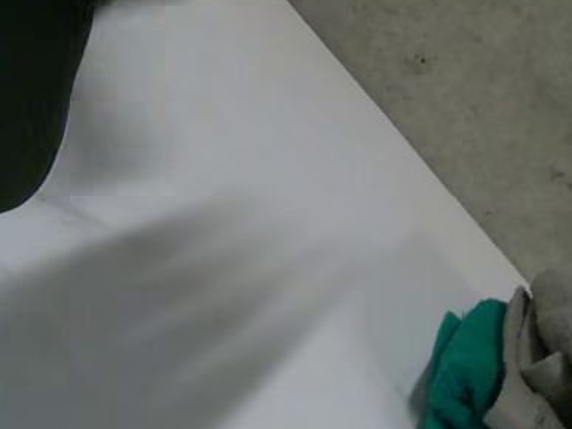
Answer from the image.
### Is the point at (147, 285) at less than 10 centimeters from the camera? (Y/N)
N

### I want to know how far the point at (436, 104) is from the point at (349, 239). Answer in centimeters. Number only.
32.4

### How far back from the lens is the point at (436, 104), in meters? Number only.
0.672

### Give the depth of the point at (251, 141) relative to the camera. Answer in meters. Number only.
0.403

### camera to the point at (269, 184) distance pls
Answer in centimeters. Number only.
38.2

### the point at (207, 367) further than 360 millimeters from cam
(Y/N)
N

